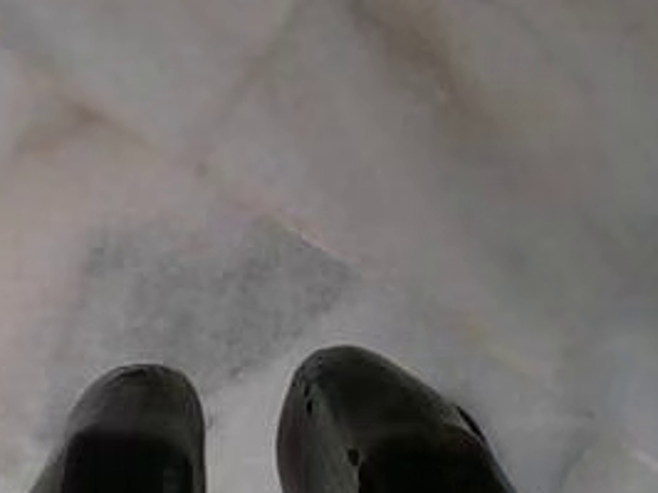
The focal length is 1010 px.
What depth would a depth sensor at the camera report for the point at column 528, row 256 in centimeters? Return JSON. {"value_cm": 68.5}
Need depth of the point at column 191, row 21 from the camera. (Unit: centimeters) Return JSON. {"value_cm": 72.6}
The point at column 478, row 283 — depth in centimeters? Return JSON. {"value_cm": 68.4}
